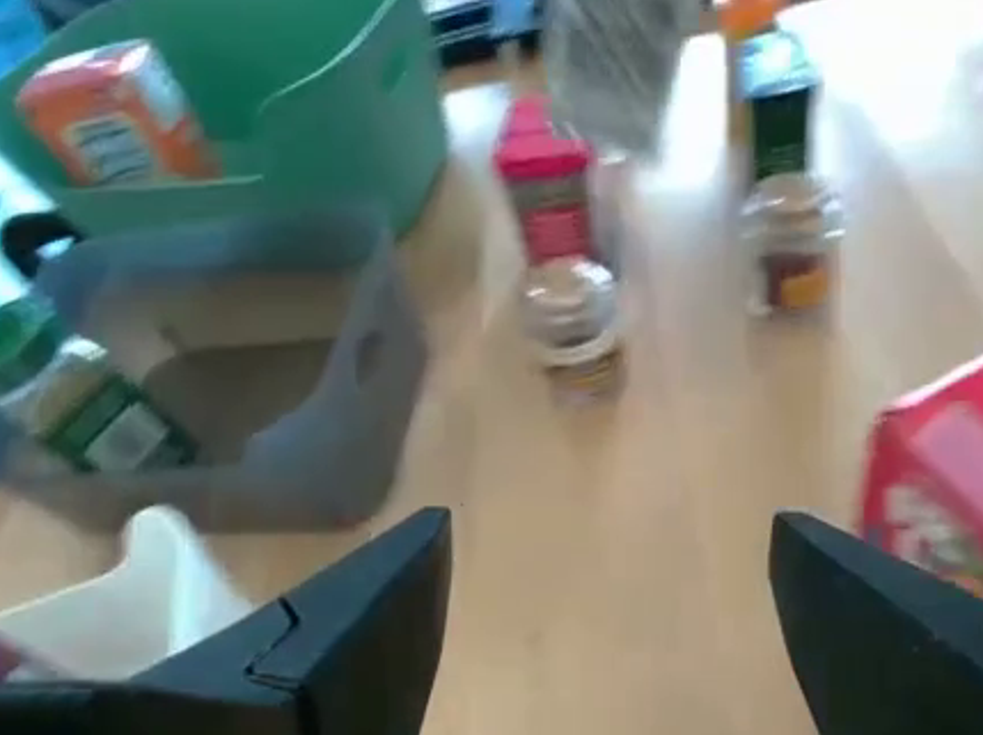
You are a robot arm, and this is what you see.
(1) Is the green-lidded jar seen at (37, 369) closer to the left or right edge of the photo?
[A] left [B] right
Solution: [A]
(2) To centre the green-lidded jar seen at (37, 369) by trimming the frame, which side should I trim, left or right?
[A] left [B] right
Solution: [B]
